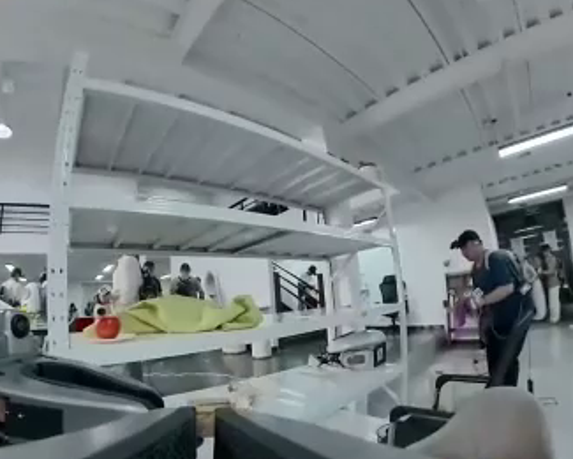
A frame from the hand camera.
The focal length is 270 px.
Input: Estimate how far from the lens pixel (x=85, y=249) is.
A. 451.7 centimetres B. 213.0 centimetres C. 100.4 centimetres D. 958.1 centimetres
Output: C
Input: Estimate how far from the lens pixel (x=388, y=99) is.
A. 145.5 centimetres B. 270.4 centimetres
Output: B
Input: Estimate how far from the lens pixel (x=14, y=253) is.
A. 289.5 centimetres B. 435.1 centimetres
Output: B
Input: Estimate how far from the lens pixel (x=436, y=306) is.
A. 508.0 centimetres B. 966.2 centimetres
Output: A
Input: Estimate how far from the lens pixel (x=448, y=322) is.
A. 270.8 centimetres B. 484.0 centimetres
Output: B
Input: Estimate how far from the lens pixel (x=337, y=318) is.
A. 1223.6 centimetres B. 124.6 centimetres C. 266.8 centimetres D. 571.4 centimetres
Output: B
